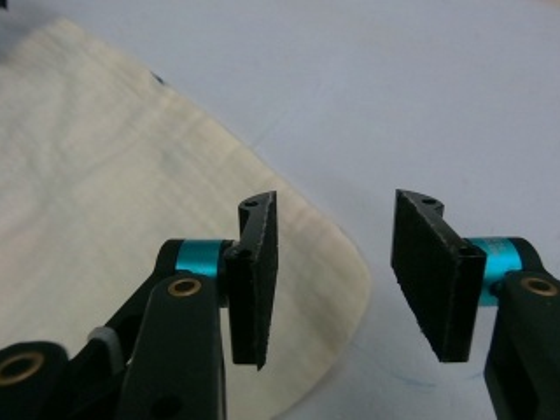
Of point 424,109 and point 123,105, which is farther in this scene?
point 123,105

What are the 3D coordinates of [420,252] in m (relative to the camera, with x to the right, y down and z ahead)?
(0.032, 0.010, 0.085)

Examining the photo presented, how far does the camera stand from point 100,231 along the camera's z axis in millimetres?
177

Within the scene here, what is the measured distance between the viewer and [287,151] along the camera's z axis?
17.9cm

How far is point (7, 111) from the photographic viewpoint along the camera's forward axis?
0.768 ft

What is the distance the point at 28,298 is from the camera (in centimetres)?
16.7

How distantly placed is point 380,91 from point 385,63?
0.020 m

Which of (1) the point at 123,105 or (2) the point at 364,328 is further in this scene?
(1) the point at 123,105

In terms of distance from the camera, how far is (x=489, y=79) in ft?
0.580

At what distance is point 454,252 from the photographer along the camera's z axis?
71mm

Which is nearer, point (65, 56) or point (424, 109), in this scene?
point (424, 109)

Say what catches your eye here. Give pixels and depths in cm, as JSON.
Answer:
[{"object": "cloth", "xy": [102, 217], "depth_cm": 18.1}]

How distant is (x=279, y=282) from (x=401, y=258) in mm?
62

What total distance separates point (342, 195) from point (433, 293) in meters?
0.087

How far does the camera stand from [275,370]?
13.3cm

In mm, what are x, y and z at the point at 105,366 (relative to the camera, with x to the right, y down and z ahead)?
(-29, 26, 64)

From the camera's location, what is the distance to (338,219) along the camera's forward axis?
157mm

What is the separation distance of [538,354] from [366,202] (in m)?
0.107
